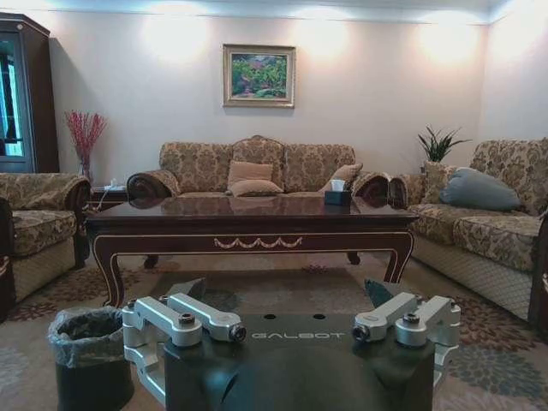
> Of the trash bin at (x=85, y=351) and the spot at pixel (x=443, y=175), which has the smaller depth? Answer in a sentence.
Looking at the trash bin at (x=85, y=351) and the spot at pixel (x=443, y=175), what sits nearer the lens is the trash bin at (x=85, y=351).
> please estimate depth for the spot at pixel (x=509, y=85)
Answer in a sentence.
In this image, the depth of the spot at pixel (x=509, y=85) is roughly 3.52 metres.
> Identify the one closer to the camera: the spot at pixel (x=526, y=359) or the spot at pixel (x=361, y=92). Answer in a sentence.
Between the spot at pixel (x=526, y=359) and the spot at pixel (x=361, y=92), the one that comes first in depth is the spot at pixel (x=526, y=359).
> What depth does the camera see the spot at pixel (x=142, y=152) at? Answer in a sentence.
From the viewpoint of this photo, the spot at pixel (x=142, y=152) is 3.73 metres away.
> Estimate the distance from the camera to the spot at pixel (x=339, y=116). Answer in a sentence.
Seen from the camera, the spot at pixel (x=339, y=116) lies at a depth of 3.83 metres.
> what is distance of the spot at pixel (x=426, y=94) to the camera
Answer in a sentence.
Along the camera's viewing axis, the spot at pixel (x=426, y=94) is 3.86 metres out.
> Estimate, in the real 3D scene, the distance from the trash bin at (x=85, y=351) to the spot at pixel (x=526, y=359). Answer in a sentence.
In the real scene, the trash bin at (x=85, y=351) and the spot at pixel (x=526, y=359) are separated by 1.64 metres, point to point.
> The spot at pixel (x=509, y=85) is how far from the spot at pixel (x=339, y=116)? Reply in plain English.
Straight-line distance, the spot at pixel (x=339, y=116) to the spot at pixel (x=509, y=85): 1.79 metres.
